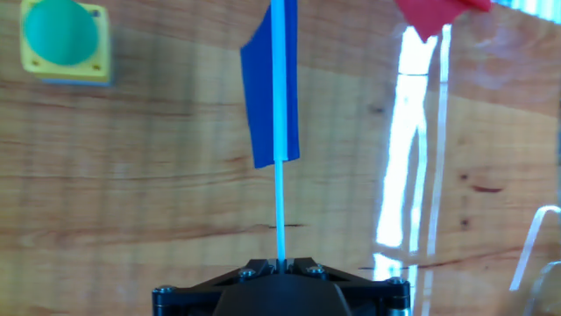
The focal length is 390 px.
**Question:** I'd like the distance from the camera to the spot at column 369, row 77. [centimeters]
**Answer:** 56.9 centimeters

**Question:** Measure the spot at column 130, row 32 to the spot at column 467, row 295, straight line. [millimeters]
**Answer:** 623 millimeters

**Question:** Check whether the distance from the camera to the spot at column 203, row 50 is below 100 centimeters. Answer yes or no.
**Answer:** yes

